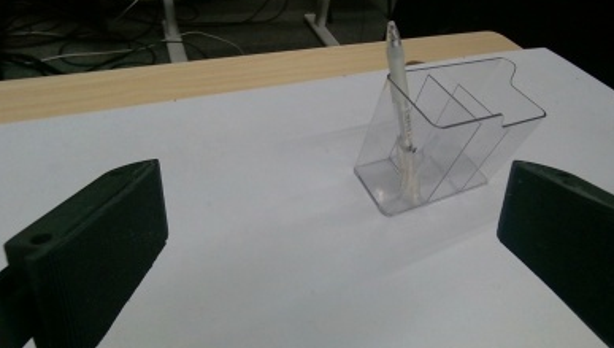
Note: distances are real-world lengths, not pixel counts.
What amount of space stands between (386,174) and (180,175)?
0.180 meters

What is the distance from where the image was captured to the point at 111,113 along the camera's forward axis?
0.323 meters

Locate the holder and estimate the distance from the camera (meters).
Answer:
(449, 135), 0.223 meters

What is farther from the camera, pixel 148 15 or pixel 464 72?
pixel 148 15

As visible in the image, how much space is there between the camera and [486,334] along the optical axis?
0.777 feet

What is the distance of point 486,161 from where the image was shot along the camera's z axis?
0.283 m

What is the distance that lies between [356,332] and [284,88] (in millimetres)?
261

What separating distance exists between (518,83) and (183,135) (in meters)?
0.443

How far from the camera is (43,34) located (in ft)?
4.755

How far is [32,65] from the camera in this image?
131.4 centimetres

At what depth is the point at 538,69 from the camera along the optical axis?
19.99 inches

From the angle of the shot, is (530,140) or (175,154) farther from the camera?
(530,140)

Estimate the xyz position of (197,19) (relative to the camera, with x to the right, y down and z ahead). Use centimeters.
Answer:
(-54.4, -76.6, 169.8)

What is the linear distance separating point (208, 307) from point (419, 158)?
6.75 inches

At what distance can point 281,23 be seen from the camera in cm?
179.1

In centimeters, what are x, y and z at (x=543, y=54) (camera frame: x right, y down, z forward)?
(38.1, -19.2, 54.5)

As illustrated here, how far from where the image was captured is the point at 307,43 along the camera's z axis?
5.559ft

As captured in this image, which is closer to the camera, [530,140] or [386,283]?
[386,283]
